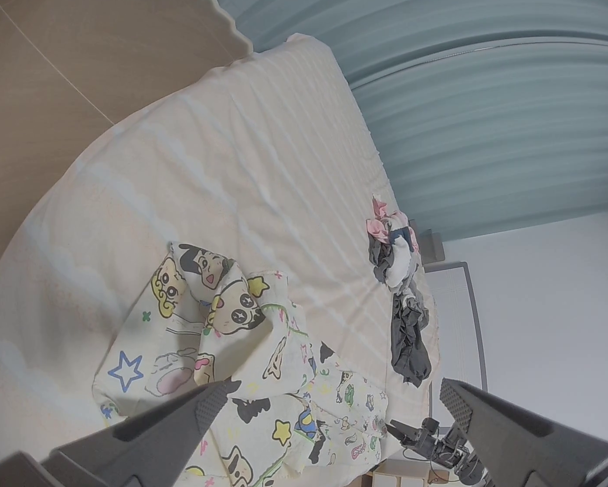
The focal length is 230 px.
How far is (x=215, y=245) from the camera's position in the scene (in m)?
0.233

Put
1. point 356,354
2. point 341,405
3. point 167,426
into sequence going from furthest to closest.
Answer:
point 356,354 → point 341,405 → point 167,426

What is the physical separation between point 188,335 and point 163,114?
9.17 inches

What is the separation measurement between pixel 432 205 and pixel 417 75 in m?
1.094

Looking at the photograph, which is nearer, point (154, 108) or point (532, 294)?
point (154, 108)

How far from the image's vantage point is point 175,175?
0.213 meters

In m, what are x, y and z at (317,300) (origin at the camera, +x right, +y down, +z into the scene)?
(0.022, 0.095, 0.365)

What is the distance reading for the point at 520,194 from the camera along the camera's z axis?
1405mm

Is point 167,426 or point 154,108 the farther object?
point 154,108

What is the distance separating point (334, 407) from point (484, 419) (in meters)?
0.303

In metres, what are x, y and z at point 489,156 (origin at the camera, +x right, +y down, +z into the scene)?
(1.308, -0.684, 1.272)

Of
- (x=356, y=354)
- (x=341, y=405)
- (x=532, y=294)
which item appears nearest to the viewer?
(x=341, y=405)

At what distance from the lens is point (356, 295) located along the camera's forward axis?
0.512 meters

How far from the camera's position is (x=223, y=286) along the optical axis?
0.559 ft

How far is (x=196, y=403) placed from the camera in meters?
0.065

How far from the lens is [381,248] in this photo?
28.21 inches

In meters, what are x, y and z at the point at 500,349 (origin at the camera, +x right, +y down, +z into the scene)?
(1.493, 0.777, 1.211)

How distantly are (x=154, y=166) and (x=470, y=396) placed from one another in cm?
27.9

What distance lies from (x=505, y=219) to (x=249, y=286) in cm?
246.1

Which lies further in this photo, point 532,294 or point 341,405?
point 532,294

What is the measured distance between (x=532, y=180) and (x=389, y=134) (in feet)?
4.158

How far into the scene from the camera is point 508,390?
0.998 meters

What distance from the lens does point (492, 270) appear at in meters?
1.616
